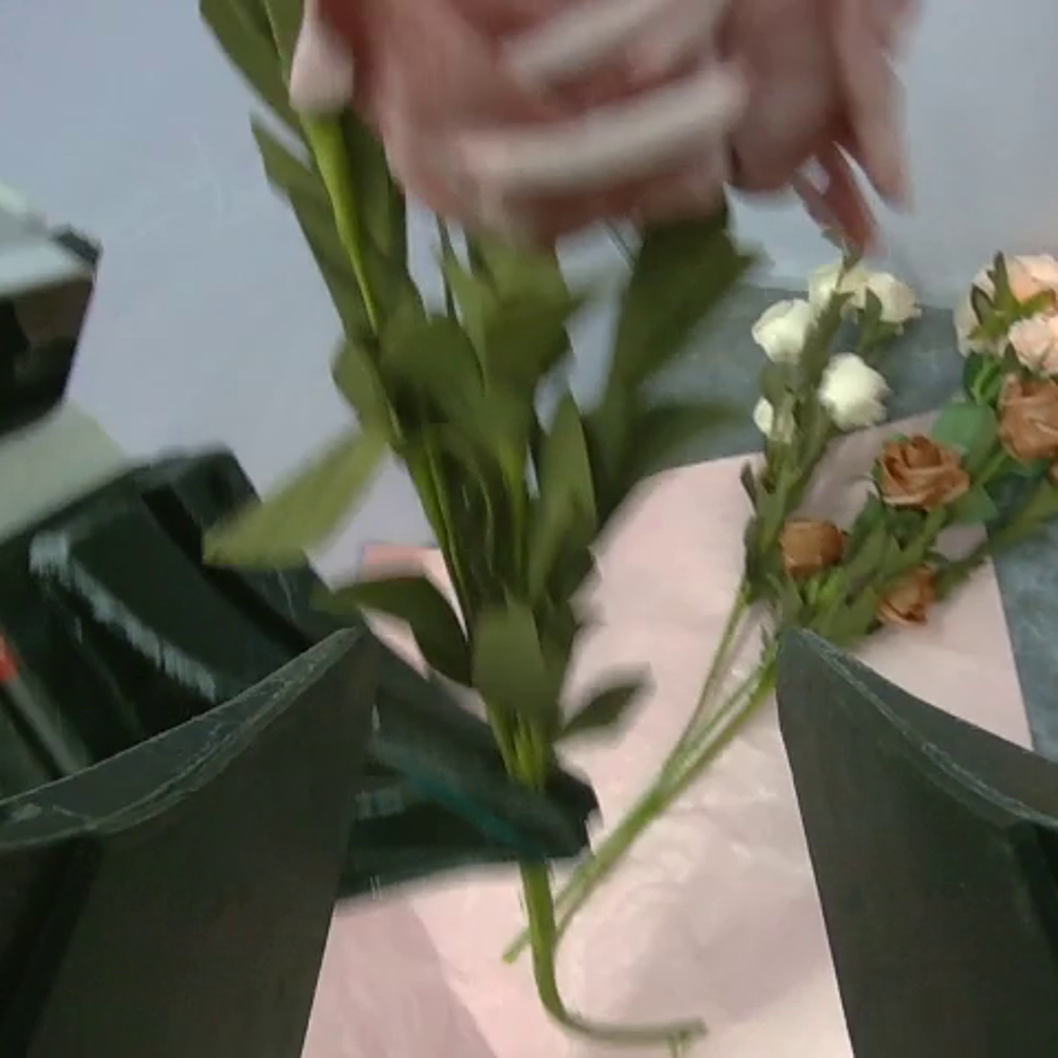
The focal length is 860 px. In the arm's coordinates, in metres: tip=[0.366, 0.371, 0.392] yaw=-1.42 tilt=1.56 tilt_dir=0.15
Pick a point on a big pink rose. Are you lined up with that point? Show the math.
Big pink rose: pixel (538, 120)
Spot straight below the gripper: (985, 1013)
Gap right in the picture: about 0.035 m, ignoring height (the point only appears left of the landing spot because of the viewpoint)
Gap up in the picture: about 0.036 m
Picture right, in the arm's axes = (cos(yaw), sin(yaw)) = (cos(-1.42), sin(-1.42)) = (0.150, -0.989)
Picture up, in the arm's axes = (-sin(yaw), cos(yaw)) = (0.989, 0.150)
Move = gap right * picture right + gap up * picture up = 0.035 * (0.150, -0.989) + 0.036 * (0.989, 0.150) = (0.041, -0.029) m
New position = tip + move = (0.366, 0.371) + (0.041, -0.029) = (0.407, 0.342) m
Distance to move = sqrt(0.041^2 + (-0.029)^2) = 0.050 m
Lined up (within 0.02 m)? 0.050 >= 0.02, so no
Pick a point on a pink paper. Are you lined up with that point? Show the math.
Pink paper: pixel (706, 931)
Spot straight below the gripper: (985, 1013)
Gap right in the picture: about -0.135 m
Gap up in the picture: about 0.056 m
Picture right, in the arm's axes = (cos(yaw), sin(yaw)) = (cos(-1.42), sin(-1.42)) = (0.150, -0.989)
Picture up, in the arm's axes = (-sin(yaw), cos(yaw)) = (0.989, 0.150)
Move = gap right * picture right + gap up * picture up = -0.135 * (0.150, -0.989) + 0.056 * (0.989, 0.150) = (0.035, 0.142) m
New position = tip + move = (0.366, 0.371) + (0.035, 0.142) = (0.401, 0.513) m
Distance to move = sqrt(0.035^2 + 0.142^2) = 0.146 m
Lined up (within 0.02 m)? 0.146 >= 0.02, so no
